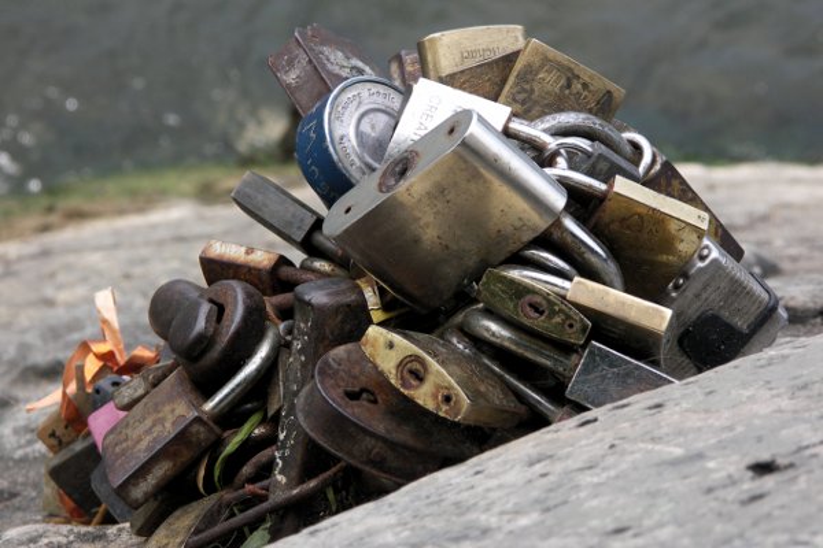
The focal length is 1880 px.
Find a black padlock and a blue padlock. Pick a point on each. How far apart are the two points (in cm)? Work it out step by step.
Black padlock: at (209, 326), depth ≈ 65.7 cm
Blue padlock: at (347, 134), depth ≈ 69.8 cm
Gap across the image ≈ 8.4 cm
Depth gap = 69.8 − 65.7 = 4.1 cm
Total distance = √(gap across the image² + depth gap²) = √(8.4² + 4.1²) = 9.3 cm
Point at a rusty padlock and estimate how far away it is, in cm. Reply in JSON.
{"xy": [176, 426], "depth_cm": 66.1}
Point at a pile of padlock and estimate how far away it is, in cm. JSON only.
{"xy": [421, 289], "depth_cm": 64.7}
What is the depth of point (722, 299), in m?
0.684
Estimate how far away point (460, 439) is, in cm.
61.6
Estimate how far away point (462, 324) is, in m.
0.641
